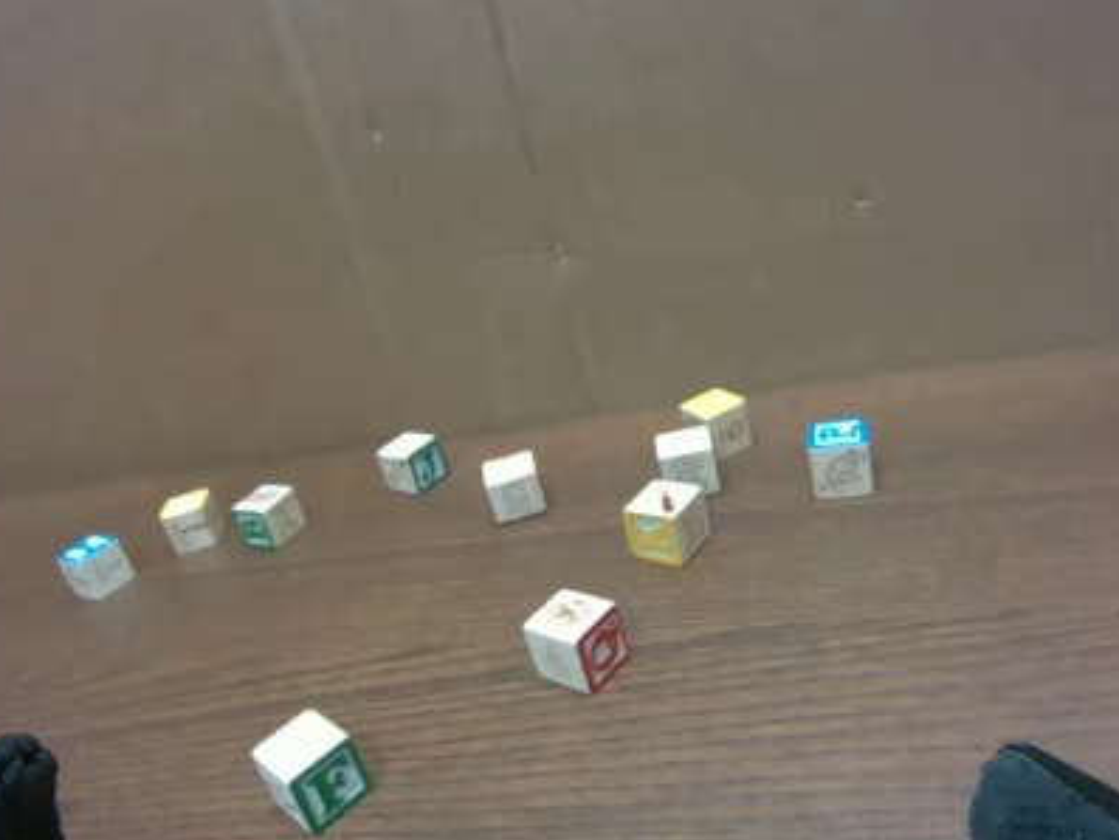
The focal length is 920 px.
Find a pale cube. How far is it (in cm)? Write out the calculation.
Location: (311, 765)
Edges: (278, 730), (347, 808)
Apparent size = √((347 - 278)² + (808 - 730)²) = 104 px
True size ≈ 4.1 cm
Distance from the camera = focal length · true size / apparent size = 920 · 4.1 / 104 = 36.3 cm
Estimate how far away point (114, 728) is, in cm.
45.7
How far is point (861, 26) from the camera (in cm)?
49.6
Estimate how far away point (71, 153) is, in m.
0.662
